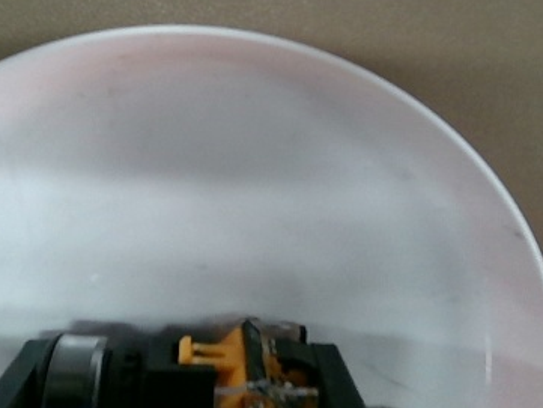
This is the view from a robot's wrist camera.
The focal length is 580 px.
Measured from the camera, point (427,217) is 151 mm away.
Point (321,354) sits 149 mm from the camera.
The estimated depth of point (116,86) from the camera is 133 mm.
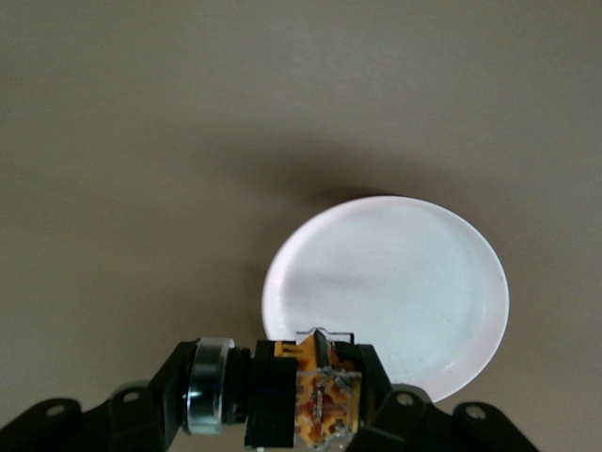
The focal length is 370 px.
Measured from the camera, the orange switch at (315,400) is 131 mm away.
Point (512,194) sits 265 mm from the camera.
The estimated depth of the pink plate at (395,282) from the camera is 291 mm.
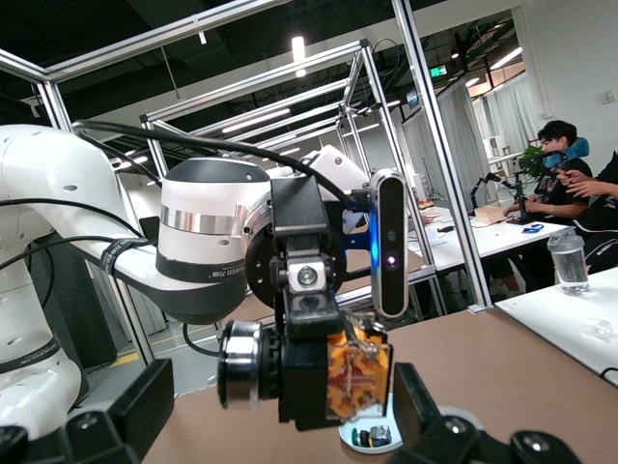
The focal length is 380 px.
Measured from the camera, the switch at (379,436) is 774 mm away.
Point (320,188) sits 283 mm from the camera.
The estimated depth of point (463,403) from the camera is 816 mm.
